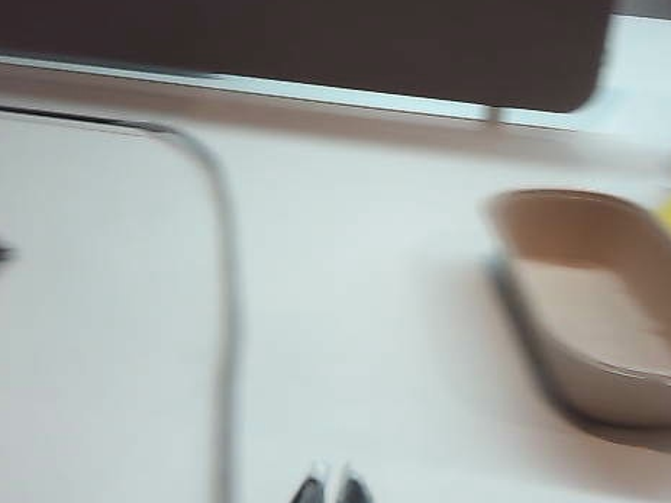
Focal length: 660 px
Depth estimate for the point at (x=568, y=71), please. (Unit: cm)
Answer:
The camera is 62.9 centimeters from the point at (x=568, y=71).
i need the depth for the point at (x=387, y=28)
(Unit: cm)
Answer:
Close to 64.7 centimeters.
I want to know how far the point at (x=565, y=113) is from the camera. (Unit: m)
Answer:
Close to 0.657 meters.
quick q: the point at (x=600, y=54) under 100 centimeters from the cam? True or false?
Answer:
true
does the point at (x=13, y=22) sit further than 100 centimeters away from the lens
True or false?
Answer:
false
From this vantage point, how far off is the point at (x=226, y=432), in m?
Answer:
About 0.308 meters from the camera.
